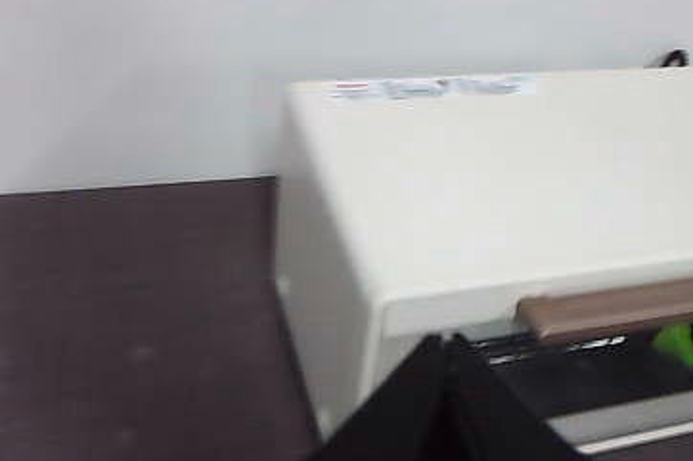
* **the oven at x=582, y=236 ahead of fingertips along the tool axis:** 335 millimeters.
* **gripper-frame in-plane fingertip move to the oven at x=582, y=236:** Right 76 millimeters, then down 122 millimeters.
